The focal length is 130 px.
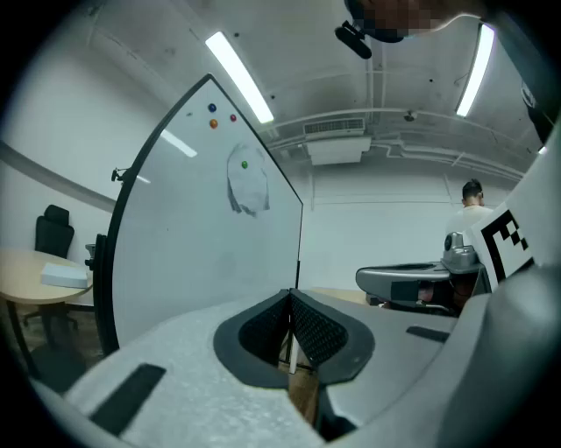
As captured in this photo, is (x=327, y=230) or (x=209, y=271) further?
(x=327, y=230)

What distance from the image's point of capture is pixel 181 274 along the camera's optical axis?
11.25 inches

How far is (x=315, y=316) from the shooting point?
7.2 cm

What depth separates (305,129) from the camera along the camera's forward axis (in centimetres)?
182.5

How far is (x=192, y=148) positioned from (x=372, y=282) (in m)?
0.502

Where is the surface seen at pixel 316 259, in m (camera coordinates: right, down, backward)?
(0.514, 0.584, -2.128)

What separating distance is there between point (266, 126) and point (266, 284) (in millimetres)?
2322

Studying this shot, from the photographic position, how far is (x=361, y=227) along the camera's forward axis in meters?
2.005

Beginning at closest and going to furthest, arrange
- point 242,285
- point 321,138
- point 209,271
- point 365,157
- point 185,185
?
point 185,185 < point 209,271 < point 242,285 < point 321,138 < point 365,157

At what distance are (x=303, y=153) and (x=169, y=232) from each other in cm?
292.7

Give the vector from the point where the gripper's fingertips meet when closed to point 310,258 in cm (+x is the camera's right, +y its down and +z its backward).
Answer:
(42.5, 52.3, -205.6)

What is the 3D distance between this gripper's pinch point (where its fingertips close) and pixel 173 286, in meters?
0.345

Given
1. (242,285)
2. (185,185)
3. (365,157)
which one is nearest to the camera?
(185,185)

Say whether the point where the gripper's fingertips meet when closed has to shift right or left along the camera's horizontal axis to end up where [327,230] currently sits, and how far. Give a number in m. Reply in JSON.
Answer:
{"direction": "right", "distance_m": 0.718}

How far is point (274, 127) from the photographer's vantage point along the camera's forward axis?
1.866 meters

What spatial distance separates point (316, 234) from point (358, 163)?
5.642 ft

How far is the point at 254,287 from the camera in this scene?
1.950ft

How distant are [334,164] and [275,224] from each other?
2416mm

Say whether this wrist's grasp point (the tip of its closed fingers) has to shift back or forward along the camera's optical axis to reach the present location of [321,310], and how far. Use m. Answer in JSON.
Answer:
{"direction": "back", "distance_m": 0.040}

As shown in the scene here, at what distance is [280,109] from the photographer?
1730mm

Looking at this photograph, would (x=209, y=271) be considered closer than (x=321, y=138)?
Yes

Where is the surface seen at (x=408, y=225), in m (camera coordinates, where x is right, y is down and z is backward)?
(2.029, 0.015, -1.706)

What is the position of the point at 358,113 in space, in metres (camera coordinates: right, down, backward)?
(1.098, -1.678, -1.493)

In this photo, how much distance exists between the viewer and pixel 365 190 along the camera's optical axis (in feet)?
7.072

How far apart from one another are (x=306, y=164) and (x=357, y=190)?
120.7 centimetres

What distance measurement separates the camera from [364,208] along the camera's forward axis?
2.078 meters
